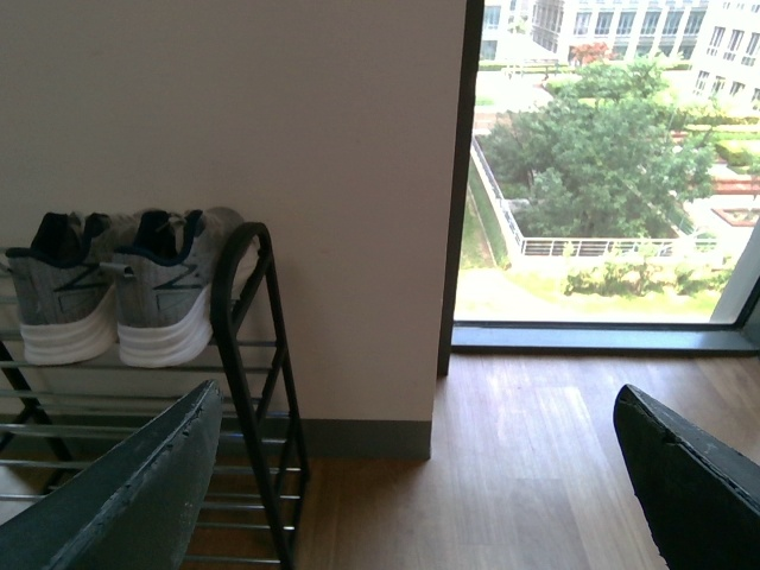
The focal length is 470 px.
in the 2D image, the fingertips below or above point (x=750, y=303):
below
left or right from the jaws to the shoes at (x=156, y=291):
left
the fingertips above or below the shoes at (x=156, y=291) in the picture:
below
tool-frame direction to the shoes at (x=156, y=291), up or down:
down
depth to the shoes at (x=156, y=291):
42 cm
